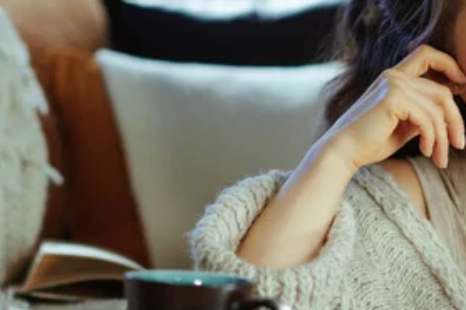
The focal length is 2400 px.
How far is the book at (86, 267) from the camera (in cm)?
258.4
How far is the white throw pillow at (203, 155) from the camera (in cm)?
282.3
